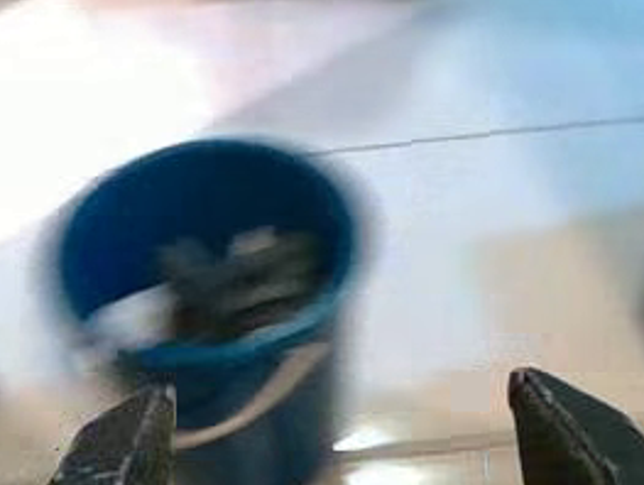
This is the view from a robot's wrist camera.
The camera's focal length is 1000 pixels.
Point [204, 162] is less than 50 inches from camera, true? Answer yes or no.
Yes.
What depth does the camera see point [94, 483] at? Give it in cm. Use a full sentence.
Point [94, 483] sits 8.7 centimetres from the camera.
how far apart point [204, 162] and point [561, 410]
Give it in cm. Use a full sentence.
The direct distance between point [204, 162] and point [561, 410] works out to 87.9 centimetres.
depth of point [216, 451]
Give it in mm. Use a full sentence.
From the viewpoint of this photo, point [216, 451] is 882 millimetres away.
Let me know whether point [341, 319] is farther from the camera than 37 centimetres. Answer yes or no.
Yes.
